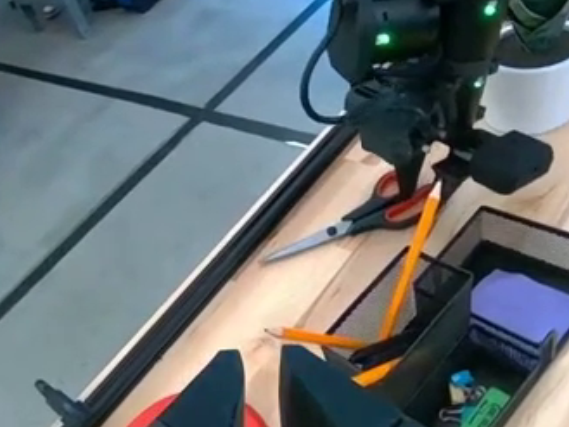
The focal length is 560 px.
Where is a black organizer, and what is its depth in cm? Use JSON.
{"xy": [498, 244], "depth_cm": 49.0}
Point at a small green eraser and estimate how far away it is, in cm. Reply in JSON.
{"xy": [488, 410], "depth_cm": 40.3}
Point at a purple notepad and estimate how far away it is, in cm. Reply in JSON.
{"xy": [530, 308], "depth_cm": 44.4}
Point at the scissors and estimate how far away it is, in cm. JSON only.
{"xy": [376, 213], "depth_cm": 56.1}
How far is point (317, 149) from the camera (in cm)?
64.6
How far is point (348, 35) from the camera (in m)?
0.43
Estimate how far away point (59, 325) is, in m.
1.87
